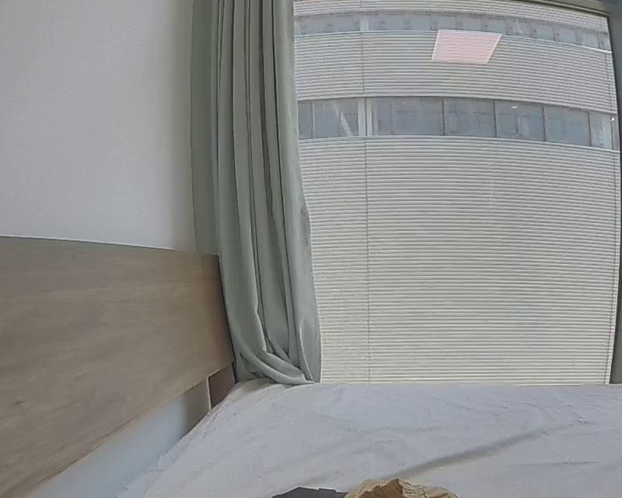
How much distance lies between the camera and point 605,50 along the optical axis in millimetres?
1547

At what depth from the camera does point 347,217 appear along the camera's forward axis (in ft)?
5.18

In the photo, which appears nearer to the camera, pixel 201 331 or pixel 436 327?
pixel 201 331

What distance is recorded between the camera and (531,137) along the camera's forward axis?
5.036 ft

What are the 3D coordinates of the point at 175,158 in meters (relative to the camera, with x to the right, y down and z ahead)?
(-0.435, -0.306, 1.349)

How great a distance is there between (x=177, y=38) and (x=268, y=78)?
1.160 ft

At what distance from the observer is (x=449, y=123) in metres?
1.57

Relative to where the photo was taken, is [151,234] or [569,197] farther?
[569,197]

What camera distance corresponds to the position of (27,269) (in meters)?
0.62

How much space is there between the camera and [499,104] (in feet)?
5.12

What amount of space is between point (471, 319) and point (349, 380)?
0.54 meters

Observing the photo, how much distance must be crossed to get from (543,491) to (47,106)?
1226 mm

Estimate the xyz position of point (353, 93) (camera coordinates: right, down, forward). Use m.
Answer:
(0.153, -0.610, 1.625)

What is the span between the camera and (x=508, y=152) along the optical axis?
1538mm

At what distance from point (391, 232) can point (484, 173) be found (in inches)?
16.98

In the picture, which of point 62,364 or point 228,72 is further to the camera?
point 228,72

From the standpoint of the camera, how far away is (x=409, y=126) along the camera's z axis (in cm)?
158.9

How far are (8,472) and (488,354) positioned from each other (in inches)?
60.83

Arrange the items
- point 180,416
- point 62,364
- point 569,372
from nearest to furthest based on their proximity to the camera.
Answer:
point 62,364 < point 180,416 < point 569,372

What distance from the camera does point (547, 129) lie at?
5.028ft

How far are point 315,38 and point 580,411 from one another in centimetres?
166.7

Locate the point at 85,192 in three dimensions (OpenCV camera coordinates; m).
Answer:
(-0.496, -0.149, 0.883)

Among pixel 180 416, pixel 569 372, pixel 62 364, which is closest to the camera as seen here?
pixel 62 364
